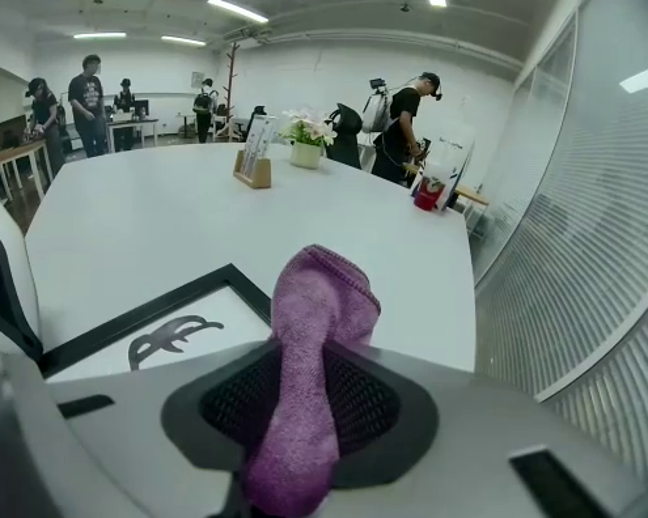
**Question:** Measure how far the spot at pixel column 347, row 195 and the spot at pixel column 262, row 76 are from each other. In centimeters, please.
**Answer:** 590.7

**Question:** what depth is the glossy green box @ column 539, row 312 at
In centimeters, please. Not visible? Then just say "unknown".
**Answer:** unknown

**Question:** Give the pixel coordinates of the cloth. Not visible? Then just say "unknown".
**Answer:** column 313, row 365

